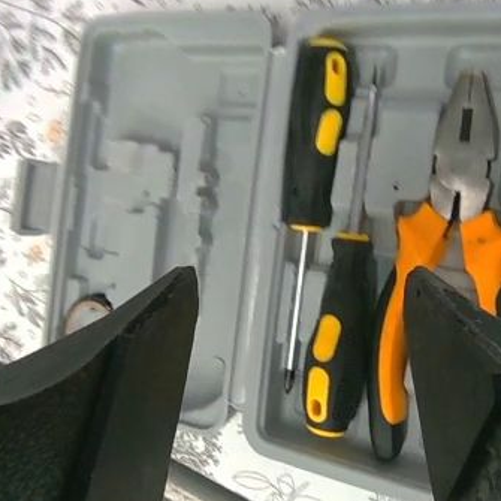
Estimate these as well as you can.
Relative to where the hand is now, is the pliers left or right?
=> Right
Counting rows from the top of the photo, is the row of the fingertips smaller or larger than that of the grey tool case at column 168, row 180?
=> Larger
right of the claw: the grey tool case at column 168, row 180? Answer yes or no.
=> No
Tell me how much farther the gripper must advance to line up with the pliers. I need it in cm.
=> 8.4cm
